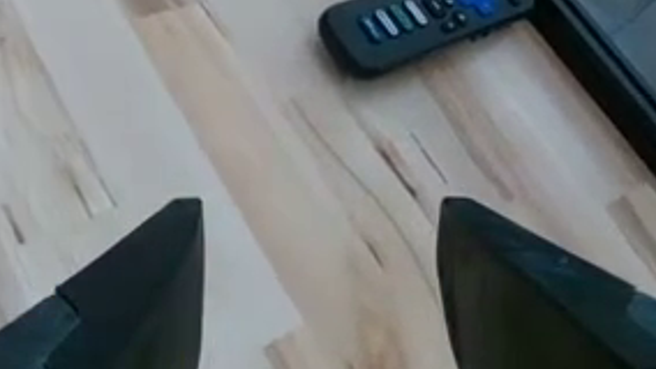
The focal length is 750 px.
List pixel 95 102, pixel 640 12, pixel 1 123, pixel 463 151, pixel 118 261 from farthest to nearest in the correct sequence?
1. pixel 640 12
2. pixel 463 151
3. pixel 95 102
4. pixel 1 123
5. pixel 118 261

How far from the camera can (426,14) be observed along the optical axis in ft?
1.229

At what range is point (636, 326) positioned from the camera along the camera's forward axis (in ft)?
0.236

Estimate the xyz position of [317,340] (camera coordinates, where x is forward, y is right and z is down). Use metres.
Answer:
(0.290, -0.005, 0.058)

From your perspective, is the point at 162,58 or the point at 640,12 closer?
the point at 162,58

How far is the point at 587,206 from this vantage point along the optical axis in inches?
15.30

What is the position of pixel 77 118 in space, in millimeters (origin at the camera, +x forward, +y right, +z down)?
(286, -99, -26)

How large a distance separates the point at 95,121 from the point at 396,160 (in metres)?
0.137

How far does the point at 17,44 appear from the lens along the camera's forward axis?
0.946ft

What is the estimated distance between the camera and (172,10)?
1.086 ft

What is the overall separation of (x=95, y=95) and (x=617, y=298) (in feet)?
0.830

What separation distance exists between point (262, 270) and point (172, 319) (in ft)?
0.691

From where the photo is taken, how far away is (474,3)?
1.291 ft

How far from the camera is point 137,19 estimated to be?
0.321 meters

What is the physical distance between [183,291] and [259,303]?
0.656ft

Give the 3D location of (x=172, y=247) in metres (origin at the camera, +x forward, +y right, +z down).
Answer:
(0.086, -0.018, 0.007)

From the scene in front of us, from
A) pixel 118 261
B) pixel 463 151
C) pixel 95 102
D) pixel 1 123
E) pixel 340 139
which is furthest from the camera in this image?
pixel 463 151

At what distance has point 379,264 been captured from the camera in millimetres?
319

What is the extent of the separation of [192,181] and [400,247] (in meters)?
0.093

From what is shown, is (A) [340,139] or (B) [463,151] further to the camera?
(B) [463,151]

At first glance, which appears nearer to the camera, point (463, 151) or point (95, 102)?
point (95, 102)

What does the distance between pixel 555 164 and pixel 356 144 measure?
0.113 meters

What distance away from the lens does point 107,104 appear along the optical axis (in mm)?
295
